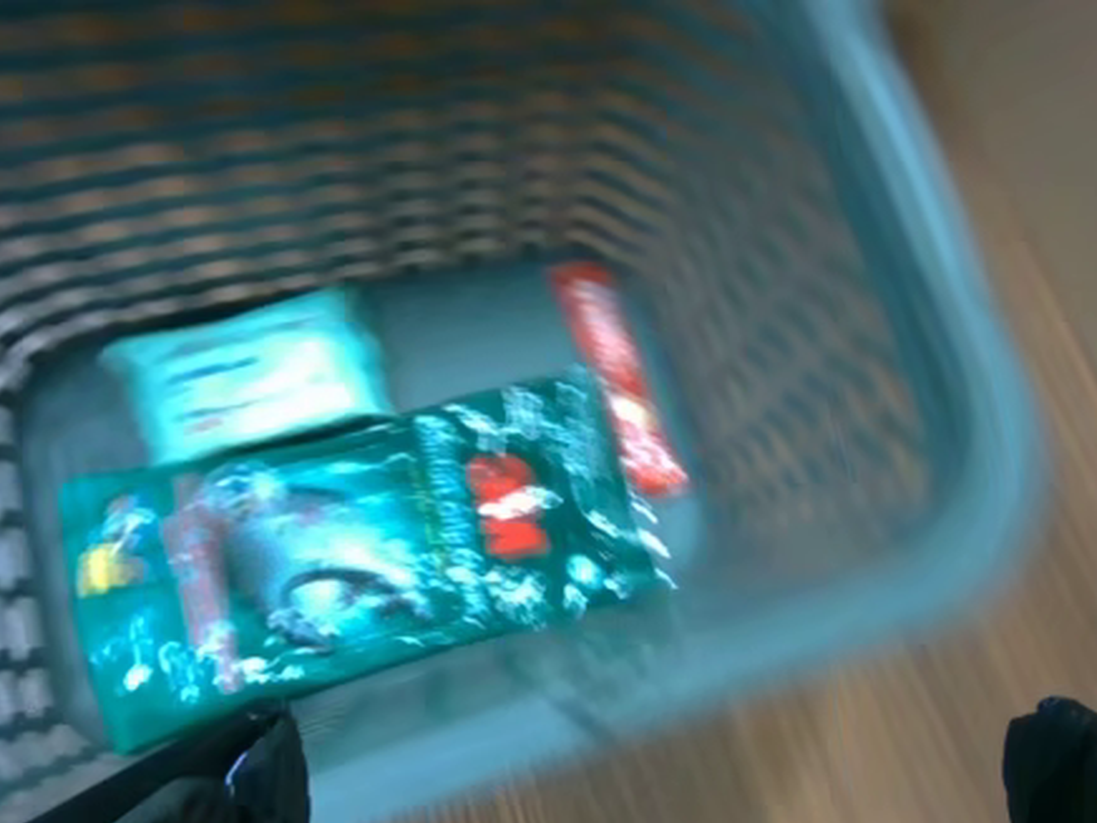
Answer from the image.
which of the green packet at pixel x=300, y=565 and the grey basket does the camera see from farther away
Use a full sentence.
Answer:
Comparing how far the green packet at pixel x=300, y=565 and the grey basket are from the camera, the farther is the green packet.
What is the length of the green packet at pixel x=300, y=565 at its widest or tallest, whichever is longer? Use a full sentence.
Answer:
From one end to the other, the green packet at pixel x=300, y=565 is roughly 290 millimetres.
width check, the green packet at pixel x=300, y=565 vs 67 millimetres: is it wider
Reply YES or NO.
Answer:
YES
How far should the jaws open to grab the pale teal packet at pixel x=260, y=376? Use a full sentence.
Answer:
To fit around the pale teal packet at pixel x=260, y=376, the fingers should spread 71 millimetres.
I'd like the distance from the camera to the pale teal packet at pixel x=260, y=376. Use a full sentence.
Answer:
The camera sees the pale teal packet at pixel x=260, y=376 at a depth of 445 millimetres.
